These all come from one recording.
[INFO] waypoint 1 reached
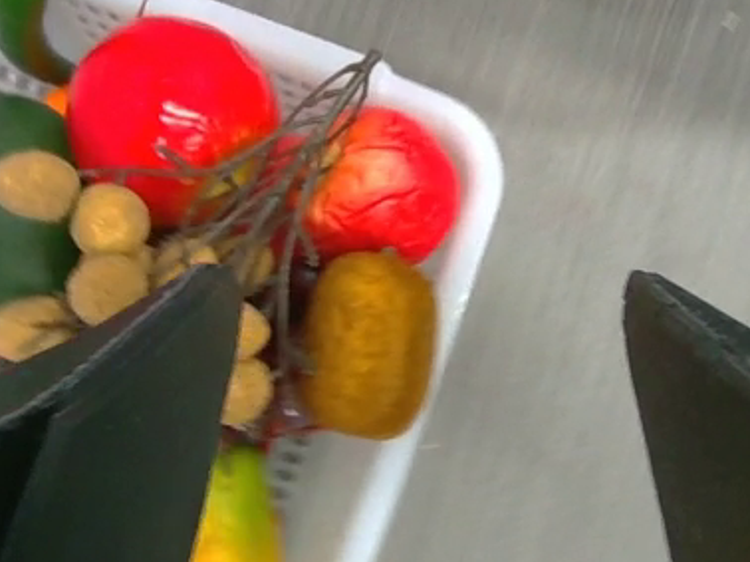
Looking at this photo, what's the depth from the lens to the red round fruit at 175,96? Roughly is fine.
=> 277 millimeters.
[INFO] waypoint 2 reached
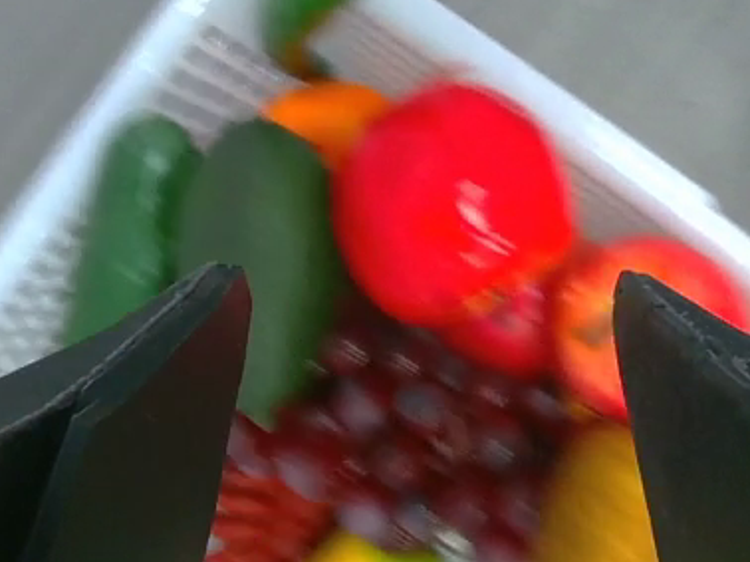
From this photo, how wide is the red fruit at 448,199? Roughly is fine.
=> 77 millimeters.
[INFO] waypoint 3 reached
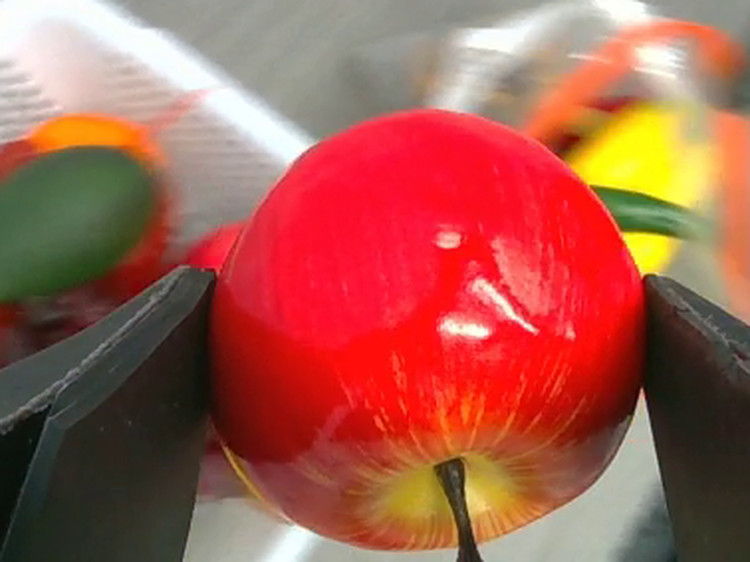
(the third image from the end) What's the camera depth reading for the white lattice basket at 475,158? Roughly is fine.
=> 319 millimeters.
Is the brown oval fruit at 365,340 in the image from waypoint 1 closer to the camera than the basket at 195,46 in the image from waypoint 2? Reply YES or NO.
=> YES.
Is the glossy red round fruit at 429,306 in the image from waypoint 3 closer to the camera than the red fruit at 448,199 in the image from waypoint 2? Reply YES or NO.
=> YES.
